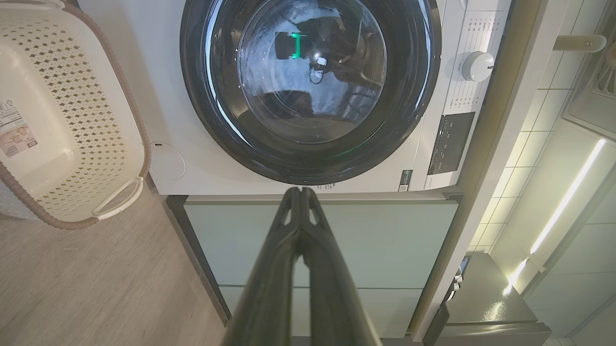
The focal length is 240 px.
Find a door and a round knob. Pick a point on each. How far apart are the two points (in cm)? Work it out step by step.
Door: pixel (202, 96), depth ≈ 47.2 cm
Round knob: pixel (477, 66), depth ≈ 44.3 cm
Offset across the image ≈ 54.1 cm
Depth offset = 47.2 - 44.3 = 2.9 cm
Distance = √(offset across the image² + depth offset²) = √(54.1² + 2.9²) = 54.2 cm
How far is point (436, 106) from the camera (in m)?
0.491
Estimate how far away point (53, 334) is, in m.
0.407
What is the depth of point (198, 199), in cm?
69.7
